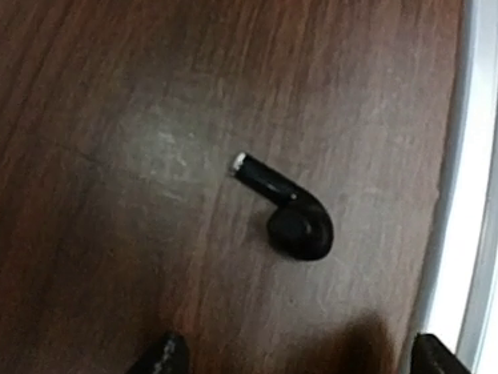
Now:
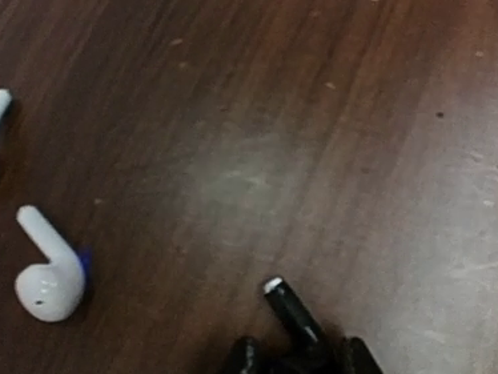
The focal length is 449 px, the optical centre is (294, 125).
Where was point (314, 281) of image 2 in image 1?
[63, 90]
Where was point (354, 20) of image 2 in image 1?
out of view
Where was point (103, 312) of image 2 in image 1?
out of view
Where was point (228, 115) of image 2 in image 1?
out of view
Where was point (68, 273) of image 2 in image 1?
out of view
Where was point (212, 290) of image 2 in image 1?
out of view
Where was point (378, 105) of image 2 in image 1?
out of view
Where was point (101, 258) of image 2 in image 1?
out of view
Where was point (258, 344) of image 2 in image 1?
on the gripper
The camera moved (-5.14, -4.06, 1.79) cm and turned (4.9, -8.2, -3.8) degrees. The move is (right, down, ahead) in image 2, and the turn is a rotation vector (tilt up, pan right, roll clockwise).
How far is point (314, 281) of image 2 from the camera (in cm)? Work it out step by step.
Same point in image 1: (63, 90)
Lens distortion: too large to triangulate
Estimated depth ≈ 10.3 cm
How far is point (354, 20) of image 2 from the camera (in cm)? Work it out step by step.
Same point in image 1: out of view, so can't triangulate
Estimated depth ≈ 12.9 cm
